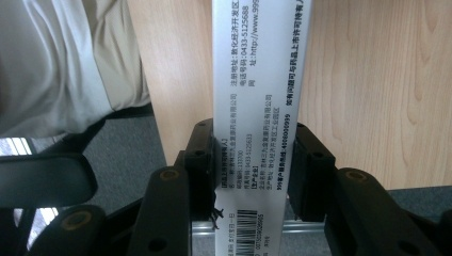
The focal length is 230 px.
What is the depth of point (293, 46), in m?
0.075
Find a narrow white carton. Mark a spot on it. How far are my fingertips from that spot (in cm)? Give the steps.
Where the fingertips would meet: at (243, 145), depth ≈ 11.2 cm
Narrow white carton: at (261, 28), depth ≈ 7.3 cm
Ahead = object depth − fingertip depth = 7.3 − 11.2 = -3.9 cm
Right of the fingertips ≈ 0.3 cm
Down from the fingertips ≈ -4.0 cm
Distance = √(ahead² + right² + down²) = √((-3.9)² + 0.3² + (-4.0)²) = 5.6 cm
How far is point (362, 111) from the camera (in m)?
0.308
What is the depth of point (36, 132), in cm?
39.0
